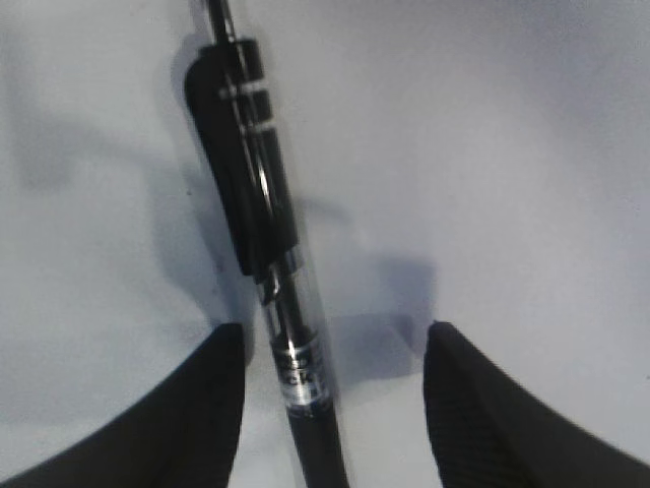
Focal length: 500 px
Operator: Please give distance of the spot at [607, 426] from the spot at [522, 224].
a: 1.4 cm
b: 0.7 cm
c: 6.5 cm
d: 3.0 cm
Robot: c: 6.5 cm
Operator: Tell me how far into the scene the spot at [578, 165] sits, measured from the camera.
a: 16.9 cm
b: 10.9 cm
Robot: b: 10.9 cm
Operator: Quick check: how far is the spot at [239, 291] from the spot at [413, 114]?
a: 5.5 cm
b: 11.8 cm
Robot: a: 5.5 cm
Operator: Work out how far the spot at [150, 62] is from the camera's viewpoint.
a: 9.7 cm
b: 2.4 cm
c: 4.8 cm
Robot: a: 9.7 cm
